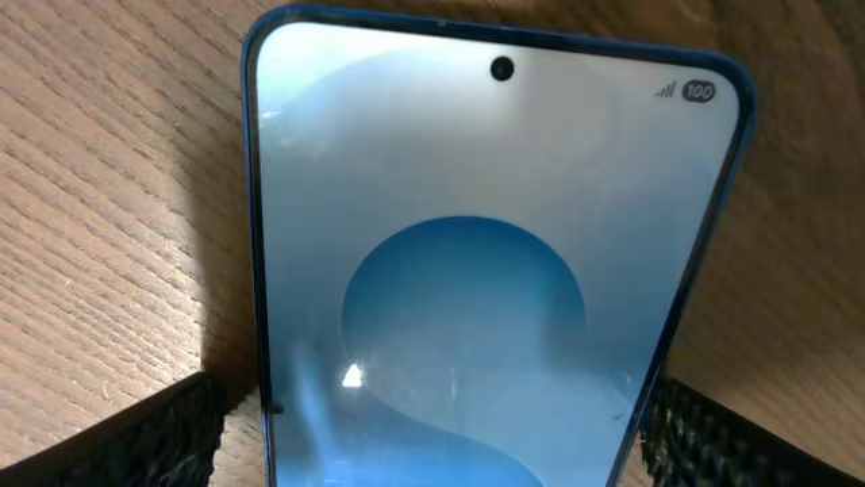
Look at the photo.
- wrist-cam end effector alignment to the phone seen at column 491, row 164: 1.0 cm right, 5.2 cm up
